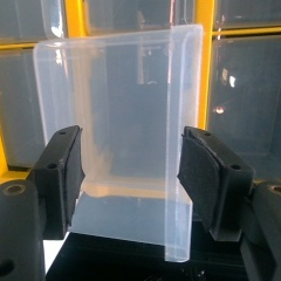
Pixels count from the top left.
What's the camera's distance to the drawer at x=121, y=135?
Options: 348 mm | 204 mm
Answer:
204 mm
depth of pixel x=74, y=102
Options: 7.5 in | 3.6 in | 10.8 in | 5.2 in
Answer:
7.5 in
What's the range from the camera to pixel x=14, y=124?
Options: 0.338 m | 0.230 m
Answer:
0.230 m
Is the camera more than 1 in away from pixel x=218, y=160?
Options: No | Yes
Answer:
Yes
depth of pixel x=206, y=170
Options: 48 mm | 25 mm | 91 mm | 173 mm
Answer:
91 mm
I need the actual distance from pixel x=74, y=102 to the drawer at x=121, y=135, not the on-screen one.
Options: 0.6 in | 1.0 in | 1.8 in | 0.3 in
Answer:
1.8 in
